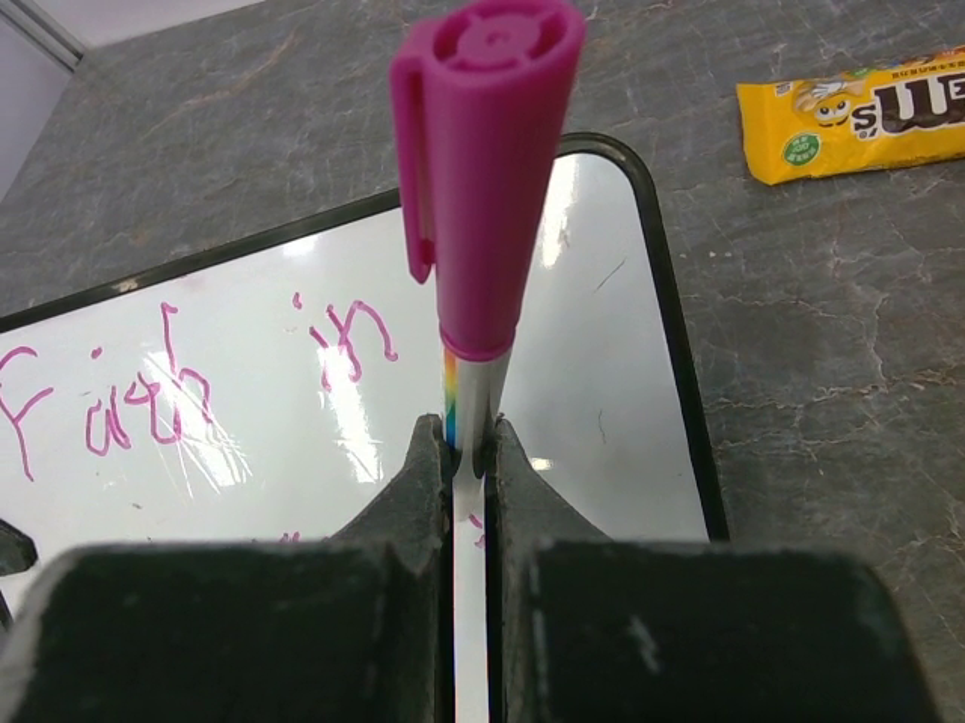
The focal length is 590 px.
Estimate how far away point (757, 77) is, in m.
0.316
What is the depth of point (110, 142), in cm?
57.2
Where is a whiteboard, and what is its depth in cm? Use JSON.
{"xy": [238, 398], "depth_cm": 20.4}
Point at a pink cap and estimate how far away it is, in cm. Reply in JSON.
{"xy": [480, 76], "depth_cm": 4.2}
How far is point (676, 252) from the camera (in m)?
0.295
